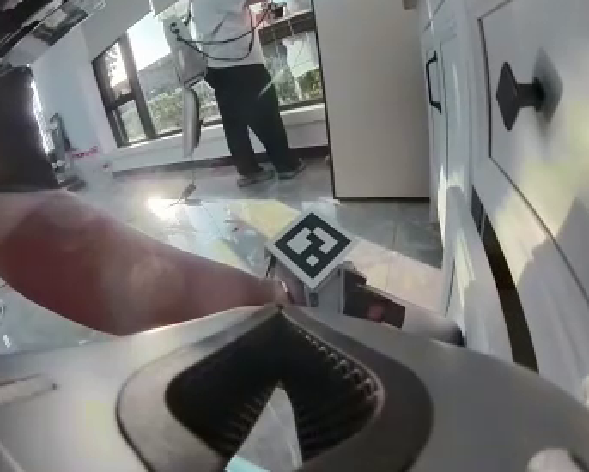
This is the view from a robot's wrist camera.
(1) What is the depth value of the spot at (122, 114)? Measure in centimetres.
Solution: 307.5 centimetres.
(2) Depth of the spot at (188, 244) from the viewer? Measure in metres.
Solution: 1.227 metres.
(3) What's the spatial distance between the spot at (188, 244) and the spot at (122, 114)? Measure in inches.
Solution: 128.4 inches.
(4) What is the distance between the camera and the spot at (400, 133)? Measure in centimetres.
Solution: 99.6 centimetres.
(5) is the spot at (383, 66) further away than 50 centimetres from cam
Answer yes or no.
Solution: Yes.
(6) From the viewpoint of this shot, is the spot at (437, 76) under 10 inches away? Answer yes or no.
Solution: No.
